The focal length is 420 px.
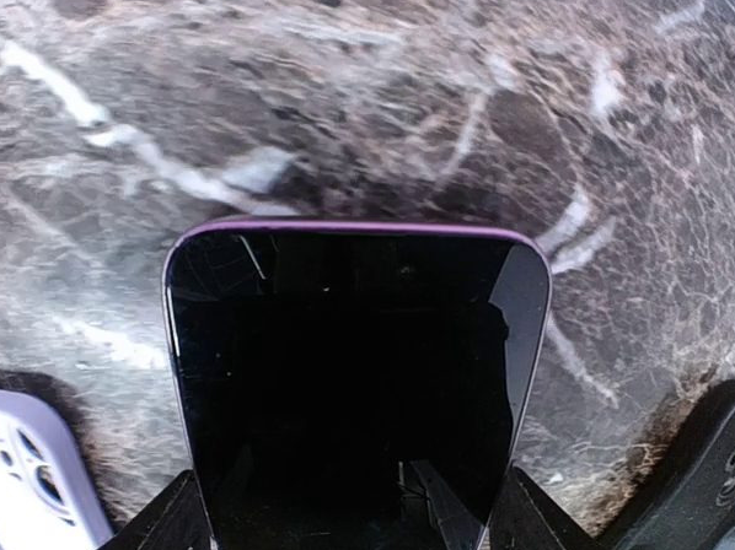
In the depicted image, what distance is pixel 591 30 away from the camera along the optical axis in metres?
0.07

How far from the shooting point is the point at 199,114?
72mm

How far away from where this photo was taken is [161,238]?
0.08m

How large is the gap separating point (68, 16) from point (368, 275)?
8.6cm

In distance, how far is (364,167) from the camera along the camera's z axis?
0.251 feet

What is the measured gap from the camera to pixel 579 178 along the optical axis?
7.9 cm

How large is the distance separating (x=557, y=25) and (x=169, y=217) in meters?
0.09

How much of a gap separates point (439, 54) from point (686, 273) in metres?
0.08

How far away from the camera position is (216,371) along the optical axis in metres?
0.08

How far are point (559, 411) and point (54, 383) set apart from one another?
12.9cm

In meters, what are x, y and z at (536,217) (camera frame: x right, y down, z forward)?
(0.035, -0.012, 0.081)

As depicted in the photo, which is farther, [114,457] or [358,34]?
[114,457]

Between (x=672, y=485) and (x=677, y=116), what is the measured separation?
10.6 cm

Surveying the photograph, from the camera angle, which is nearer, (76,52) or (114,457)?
(76,52)

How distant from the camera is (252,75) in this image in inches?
2.77

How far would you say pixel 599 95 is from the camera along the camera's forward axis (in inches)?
2.94

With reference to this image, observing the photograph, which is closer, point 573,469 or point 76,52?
point 76,52

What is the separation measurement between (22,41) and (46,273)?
0.181 ft

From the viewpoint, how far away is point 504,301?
3.14 inches

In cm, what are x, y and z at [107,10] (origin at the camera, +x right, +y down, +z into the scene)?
(-5.3, -5.5, 6.3)

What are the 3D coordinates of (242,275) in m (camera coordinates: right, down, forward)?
(-0.022, 0.000, 0.074)
